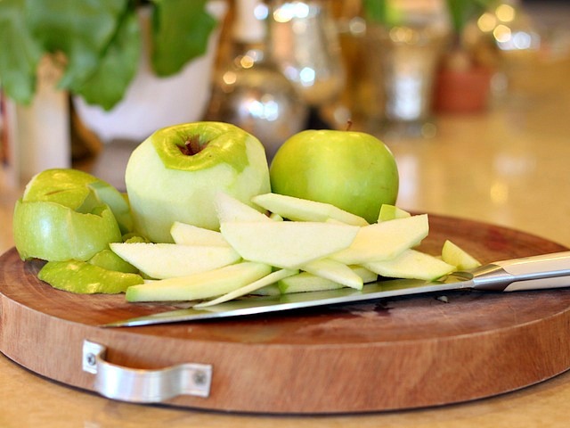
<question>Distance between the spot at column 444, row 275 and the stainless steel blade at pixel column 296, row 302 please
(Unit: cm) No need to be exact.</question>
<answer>Close to 9 cm.</answer>
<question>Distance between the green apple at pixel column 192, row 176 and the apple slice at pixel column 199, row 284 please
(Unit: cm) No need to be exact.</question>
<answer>Close to 9 cm.</answer>
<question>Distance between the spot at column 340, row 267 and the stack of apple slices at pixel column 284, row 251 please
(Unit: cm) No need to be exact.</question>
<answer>Close to 3 cm.</answer>
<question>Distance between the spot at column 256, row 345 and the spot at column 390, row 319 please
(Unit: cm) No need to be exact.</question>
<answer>Close to 8 cm.</answer>
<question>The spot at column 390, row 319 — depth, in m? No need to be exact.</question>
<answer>About 0.73 m.</answer>
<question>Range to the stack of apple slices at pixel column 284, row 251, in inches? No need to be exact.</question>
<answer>It's 29 in away.</answer>
